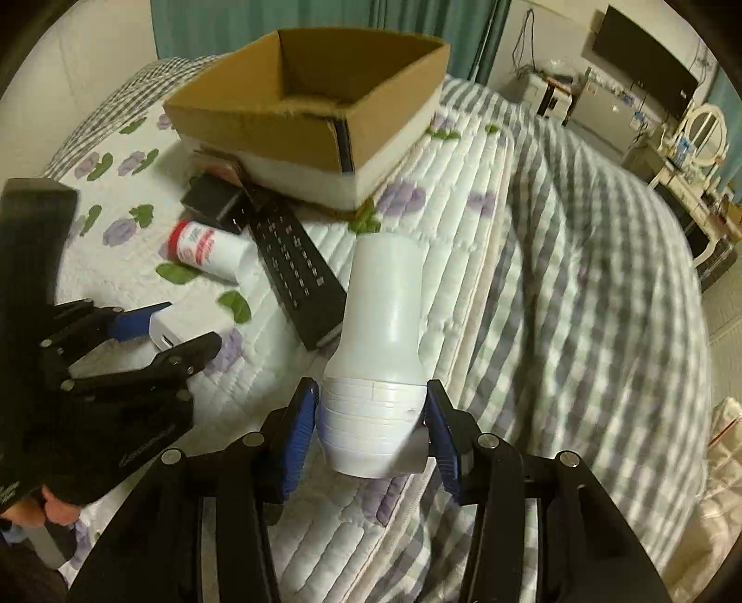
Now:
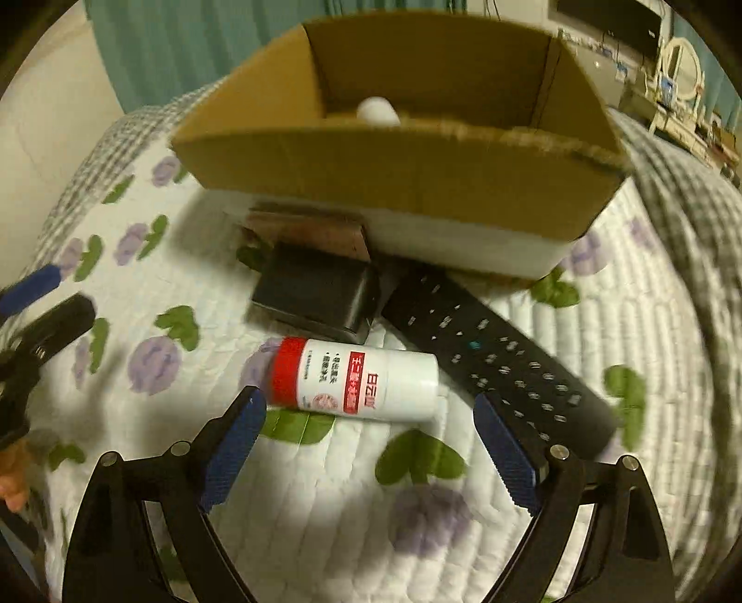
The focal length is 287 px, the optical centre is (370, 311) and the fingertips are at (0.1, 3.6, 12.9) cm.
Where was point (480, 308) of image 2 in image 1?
[293, 220]
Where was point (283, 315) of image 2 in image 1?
[193, 212]
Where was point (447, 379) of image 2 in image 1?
[263, 263]
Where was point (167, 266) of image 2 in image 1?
[148, 181]
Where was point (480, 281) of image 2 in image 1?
[317, 212]
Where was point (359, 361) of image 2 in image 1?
[209, 233]
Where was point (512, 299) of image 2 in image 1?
[333, 225]
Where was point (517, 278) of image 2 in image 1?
[333, 209]
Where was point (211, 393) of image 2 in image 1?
[142, 249]
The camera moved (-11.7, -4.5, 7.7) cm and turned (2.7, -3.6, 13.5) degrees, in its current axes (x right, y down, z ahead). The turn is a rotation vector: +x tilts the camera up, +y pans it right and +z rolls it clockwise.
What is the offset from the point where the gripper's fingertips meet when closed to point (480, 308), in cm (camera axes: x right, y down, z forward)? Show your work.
In image 1: (293, 220)
Lens distortion: too large to triangulate
Depth by eye ≈ 14.0 cm
Right of the camera ≈ 5.6 cm
Down from the camera ≈ -0.2 cm
Offset = (right, down, depth) - fingertips = (5.6, -0.2, 14.0) - (0.1, 3.6, 12.9) = (5.5, -3.8, 1.1) cm
Between the fingers? no
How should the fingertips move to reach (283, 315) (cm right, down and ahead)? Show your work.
In image 1: (193, 212)
Lens distortion: too large to triangulate
Depth by eye ≈ 14.9 cm
Right of the camera ≈ -4.7 cm
Down from the camera ≈ 0.2 cm
Offset = (right, down, depth) - fingertips = (-4.7, 0.2, 14.9) - (0.1, 3.6, 12.9) = (-4.8, -3.4, 2.0) cm
Between the fingers? no
